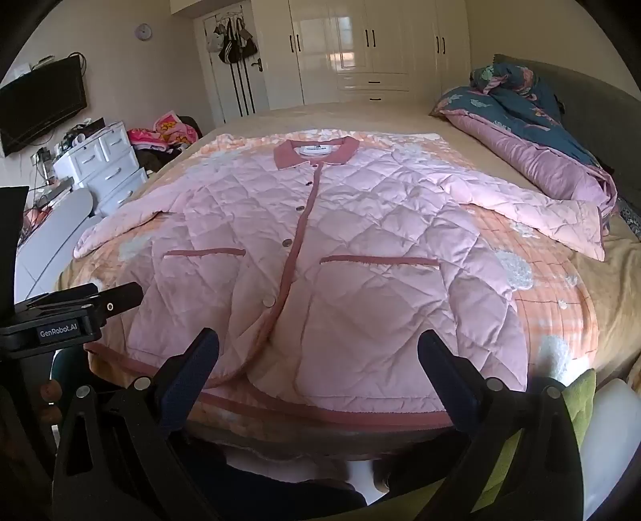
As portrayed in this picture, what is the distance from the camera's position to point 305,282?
0.918 feet

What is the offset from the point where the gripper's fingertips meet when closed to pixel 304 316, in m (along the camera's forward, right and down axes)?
(0.116, -0.015, 0.017)

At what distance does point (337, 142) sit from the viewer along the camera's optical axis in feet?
2.184

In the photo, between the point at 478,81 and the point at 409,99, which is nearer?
the point at 478,81

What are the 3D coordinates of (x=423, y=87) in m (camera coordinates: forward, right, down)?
(2.094, 1.202, -2.023)

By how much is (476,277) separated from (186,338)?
0.337m

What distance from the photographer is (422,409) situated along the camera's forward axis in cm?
17.4

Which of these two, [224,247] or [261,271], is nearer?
[261,271]

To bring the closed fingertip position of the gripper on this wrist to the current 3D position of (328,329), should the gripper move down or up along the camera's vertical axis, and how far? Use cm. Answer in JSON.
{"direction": "down", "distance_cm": 2.6}

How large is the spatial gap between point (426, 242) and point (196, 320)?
30.3cm

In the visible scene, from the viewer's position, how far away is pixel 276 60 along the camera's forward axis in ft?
6.624

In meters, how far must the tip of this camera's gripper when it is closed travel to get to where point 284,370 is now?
0.107

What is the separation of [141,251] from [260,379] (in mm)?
324

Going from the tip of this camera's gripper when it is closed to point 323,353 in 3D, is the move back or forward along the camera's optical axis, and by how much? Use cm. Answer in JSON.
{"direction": "forward", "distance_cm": 8.4}

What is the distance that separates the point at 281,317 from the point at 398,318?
4.65 inches

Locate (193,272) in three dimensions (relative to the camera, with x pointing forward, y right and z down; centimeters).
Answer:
(30.3, -17.0, 1.2)

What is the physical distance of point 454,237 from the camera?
291mm

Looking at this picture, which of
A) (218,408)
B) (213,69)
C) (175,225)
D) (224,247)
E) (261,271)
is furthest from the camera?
(213,69)

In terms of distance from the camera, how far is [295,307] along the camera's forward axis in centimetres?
25.6

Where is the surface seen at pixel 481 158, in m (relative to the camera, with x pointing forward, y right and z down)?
(0.637, 0.544, -0.351)

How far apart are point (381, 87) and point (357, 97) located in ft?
0.995

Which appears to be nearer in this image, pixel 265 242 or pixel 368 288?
pixel 368 288

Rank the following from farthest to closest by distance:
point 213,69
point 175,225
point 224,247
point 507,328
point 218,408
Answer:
point 213,69
point 175,225
point 224,247
point 218,408
point 507,328

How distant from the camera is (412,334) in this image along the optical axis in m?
0.210

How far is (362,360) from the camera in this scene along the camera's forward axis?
201 millimetres

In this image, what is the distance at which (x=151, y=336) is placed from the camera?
241 mm

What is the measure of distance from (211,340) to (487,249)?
1.056 feet
